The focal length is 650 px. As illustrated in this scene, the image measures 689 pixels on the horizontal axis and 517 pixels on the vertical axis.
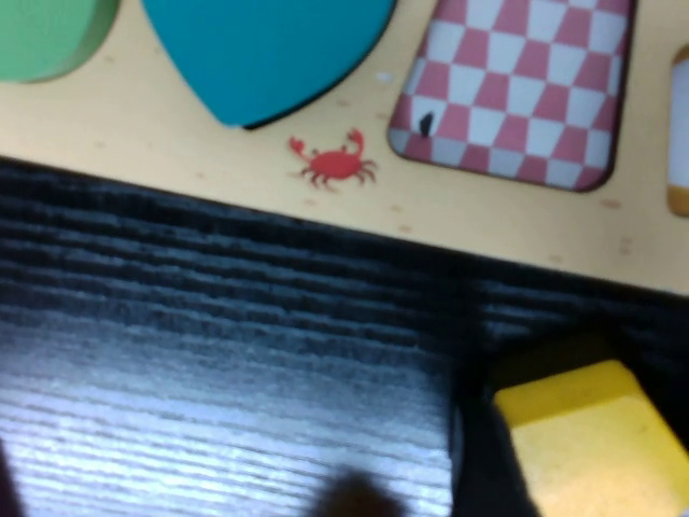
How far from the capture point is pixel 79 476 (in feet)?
0.434

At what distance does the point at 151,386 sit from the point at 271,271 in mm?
34

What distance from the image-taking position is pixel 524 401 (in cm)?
10.5

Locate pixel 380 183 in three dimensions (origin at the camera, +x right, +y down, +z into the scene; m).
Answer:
(0.007, -0.013, 0.100)

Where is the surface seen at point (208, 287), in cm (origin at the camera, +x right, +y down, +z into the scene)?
(-2.3, 0.4, 11.6)

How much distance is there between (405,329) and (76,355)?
0.062m

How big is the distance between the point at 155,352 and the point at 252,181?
4.1cm

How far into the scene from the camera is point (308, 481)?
12.7cm

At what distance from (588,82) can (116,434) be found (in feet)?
0.343

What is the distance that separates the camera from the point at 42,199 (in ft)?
0.371

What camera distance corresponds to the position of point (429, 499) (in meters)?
0.126

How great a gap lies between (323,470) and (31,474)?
0.197ft

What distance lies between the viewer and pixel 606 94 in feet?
0.313

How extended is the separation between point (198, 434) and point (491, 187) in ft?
0.237

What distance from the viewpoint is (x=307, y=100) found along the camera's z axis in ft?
0.305

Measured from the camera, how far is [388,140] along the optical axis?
0.099 m

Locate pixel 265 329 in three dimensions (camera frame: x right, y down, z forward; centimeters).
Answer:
(-1.3, 1.1, 11.7)

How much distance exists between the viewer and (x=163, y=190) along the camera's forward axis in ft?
0.362
